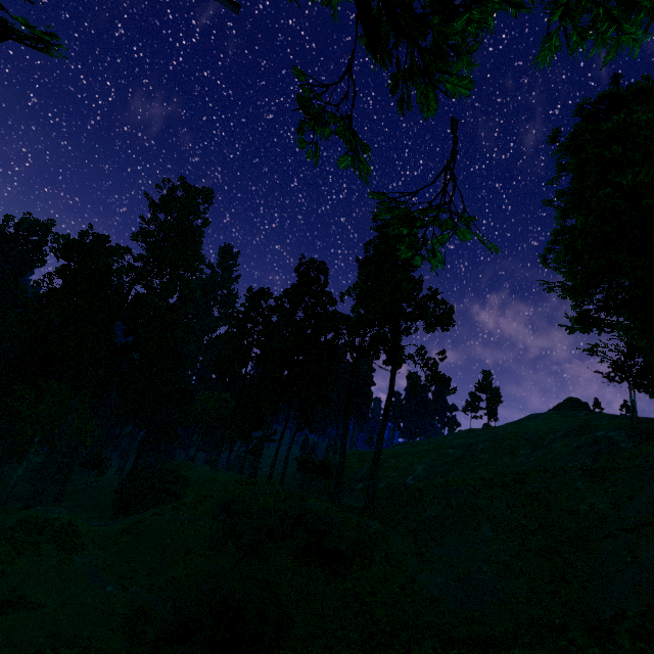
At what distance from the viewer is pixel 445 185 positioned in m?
2.34

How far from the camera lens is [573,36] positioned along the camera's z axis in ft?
5.73

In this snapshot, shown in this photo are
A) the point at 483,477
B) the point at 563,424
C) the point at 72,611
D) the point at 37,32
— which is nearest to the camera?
the point at 37,32

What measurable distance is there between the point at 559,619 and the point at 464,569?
5.86 metres

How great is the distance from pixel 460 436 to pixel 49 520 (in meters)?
51.3

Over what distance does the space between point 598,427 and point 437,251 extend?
49.5 meters

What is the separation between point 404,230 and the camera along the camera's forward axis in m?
2.92

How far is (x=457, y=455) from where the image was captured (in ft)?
139

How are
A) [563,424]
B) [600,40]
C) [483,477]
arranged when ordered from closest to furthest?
[600,40] < [483,477] < [563,424]

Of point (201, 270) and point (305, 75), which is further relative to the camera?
point (201, 270)

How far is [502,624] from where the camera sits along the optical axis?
55.2ft

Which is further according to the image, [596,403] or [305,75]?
[596,403]

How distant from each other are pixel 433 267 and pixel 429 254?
0.36ft

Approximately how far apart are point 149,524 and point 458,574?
2607 centimetres

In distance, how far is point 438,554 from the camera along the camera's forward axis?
23.3 m

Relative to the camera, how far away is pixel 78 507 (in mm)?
48719

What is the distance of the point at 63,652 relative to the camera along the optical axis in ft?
44.1

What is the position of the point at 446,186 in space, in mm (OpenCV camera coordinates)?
(789, -931, 2166)

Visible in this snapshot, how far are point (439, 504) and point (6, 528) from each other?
123ft

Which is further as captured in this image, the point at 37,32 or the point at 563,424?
the point at 563,424

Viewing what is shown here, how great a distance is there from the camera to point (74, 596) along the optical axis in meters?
20.4

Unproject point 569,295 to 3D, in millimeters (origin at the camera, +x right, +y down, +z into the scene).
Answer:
(11689, -1501, 15750)

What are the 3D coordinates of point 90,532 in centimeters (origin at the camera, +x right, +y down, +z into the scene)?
(-2140, 1862, 2958)
